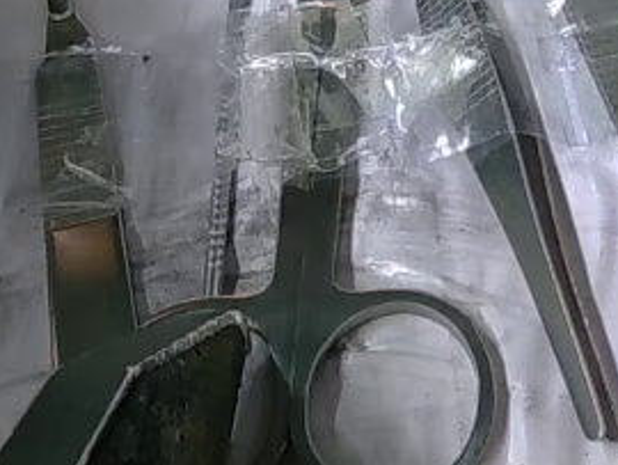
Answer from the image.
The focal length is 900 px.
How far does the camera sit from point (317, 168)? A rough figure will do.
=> roughly 0.12 m
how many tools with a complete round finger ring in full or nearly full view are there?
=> there is one.
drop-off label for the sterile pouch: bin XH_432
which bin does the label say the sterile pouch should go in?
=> bin XH_432
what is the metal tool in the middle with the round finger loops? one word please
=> scissors
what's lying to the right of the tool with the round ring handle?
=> a pair of slim metal tweezers is lying to the right of it.
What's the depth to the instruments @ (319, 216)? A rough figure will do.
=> roughly 0.12 m
